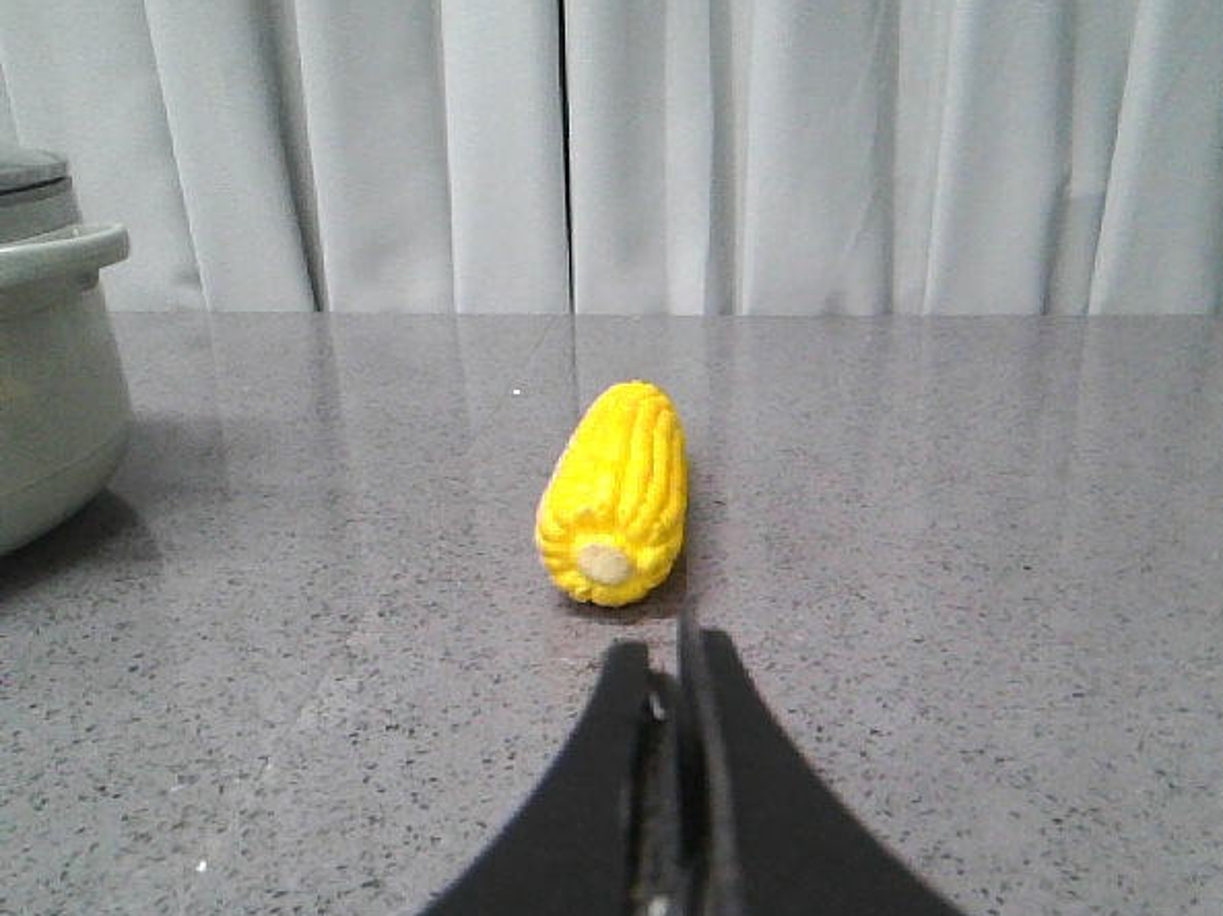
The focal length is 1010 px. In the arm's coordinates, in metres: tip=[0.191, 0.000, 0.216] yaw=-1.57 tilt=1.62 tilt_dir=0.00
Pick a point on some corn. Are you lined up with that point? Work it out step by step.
Corn: pixel (611, 510)
Spot straight below the gripper: below the image
Offset right in the image ≈ -0.023 m
Offset up in the image ≈ 0.212 m
Image right, in the arm's axes = (cos(yaw), sin(yaw)) = (cos(-1.57), sin(-1.57)) = (0.001, -1.000)
Image up, in the arm's axes = (-sin(yaw), cos(yaw)) = (1.000, 0.001)
Move = offset right × image right + offset up × image up = -0.023 × (0.001, -1.000) + 0.212 × (1.000, 0.001) = (0.212, 0.023) m
Target = tip + move = (0.191, 0.000) + (0.212, 0.023) = (0.403, 0.023) m
Length of the move = √(0.212² + 0.023²) = 0.213 m
Lined up (within 0.02 m)? 0.213 ≥ 0.02, so no
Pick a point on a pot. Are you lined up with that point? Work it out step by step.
Pot: pixel (67, 413)
Spot straight below the gripper: below the image
Offset right in the image ≈ -0.227 m
Offset up in the image ≈ 0.263 m
Image right, in the arm's axes = (cos(yaw), sin(yaw)) = (cos(-1.57), sin(-1.57)) = (0.001, -1.000)
Image up, in the arm's axes = (-sin(yaw), cos(yaw)) = (1.000, 0.001)
Move = offset right × image right + offset up × image up = -0.227 × (0.001, -1.000) + 0.263 × (1.000, 0.001) = (0.263, 0.227) m
Target = tip + move = (0.191, 0.000) + (0.263, 0.227) = (0.454, 0.227) m
Length of the move = √(0.263² + 0.227²) = 0.347 m
Lined up (within 0.02 m)? 0.347 ≥ 0.02, so no
